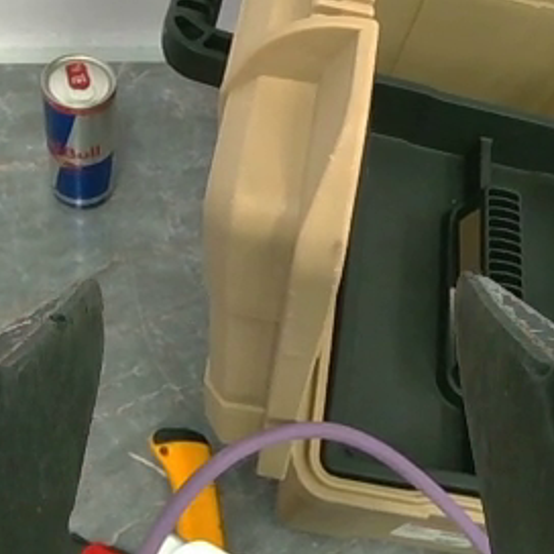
(1) Quick one: depth of the can @ (80, 131) in inches? Tell me briefly.
Solution: The camera is 22.6 inches from the can @ (80, 131).
(2) How wide does the can @ (80, 131) measure in inches? Tell me briefly.
Solution: Just about 1.9 inches.
